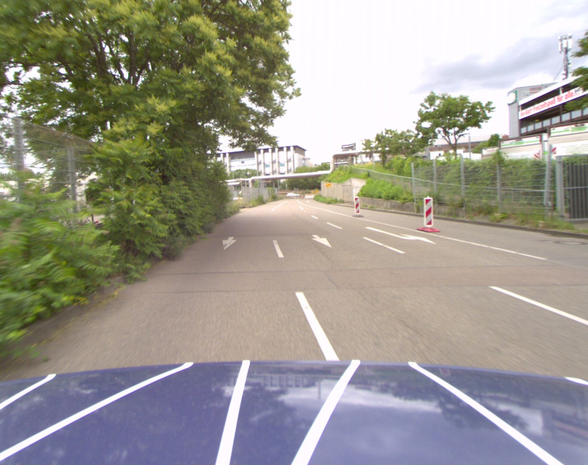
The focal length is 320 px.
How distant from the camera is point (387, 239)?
1104 cm

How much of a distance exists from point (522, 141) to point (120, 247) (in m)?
27.9

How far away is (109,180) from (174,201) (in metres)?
1.92

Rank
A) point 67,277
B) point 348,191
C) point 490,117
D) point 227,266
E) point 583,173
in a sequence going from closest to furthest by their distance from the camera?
1. point 67,277
2. point 227,266
3. point 583,173
4. point 490,117
5. point 348,191

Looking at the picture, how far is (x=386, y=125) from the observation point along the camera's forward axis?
4989cm

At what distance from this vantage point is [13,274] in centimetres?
292

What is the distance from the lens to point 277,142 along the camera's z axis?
1917 cm

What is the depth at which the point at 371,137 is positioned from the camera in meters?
51.3

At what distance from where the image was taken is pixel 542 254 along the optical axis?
862 centimetres

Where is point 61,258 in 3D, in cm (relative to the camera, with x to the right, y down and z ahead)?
(-314, 36, 400)

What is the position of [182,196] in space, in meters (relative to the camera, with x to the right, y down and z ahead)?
(-2.84, -0.89, 7.75)

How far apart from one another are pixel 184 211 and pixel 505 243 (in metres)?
9.07

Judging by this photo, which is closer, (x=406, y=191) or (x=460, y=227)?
(x=460, y=227)

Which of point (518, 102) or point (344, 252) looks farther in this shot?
point (518, 102)

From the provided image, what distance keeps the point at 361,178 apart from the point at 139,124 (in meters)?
35.3

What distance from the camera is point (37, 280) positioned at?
309 centimetres

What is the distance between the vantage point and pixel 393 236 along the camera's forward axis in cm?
1185

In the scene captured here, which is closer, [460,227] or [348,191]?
[460,227]

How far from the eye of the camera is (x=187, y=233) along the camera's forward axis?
390 inches

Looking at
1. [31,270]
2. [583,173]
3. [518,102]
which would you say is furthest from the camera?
[518,102]

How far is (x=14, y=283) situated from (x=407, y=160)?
32644 mm

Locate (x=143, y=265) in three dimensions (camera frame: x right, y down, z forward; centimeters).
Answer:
(-330, 71, 673)

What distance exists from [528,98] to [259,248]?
80774mm
